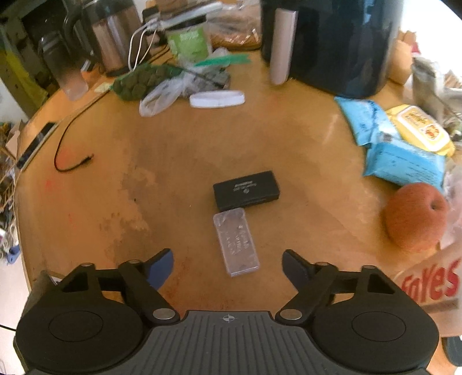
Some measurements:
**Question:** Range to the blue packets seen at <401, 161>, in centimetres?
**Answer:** 20.6 cm.

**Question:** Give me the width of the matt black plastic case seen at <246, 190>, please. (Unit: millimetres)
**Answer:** 34 mm.

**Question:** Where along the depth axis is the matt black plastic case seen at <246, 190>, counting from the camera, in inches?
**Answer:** 9.2 in.

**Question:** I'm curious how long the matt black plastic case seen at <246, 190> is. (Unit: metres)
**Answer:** 0.070 m.

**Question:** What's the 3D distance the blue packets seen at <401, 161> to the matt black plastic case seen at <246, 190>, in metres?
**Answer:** 0.205 m.

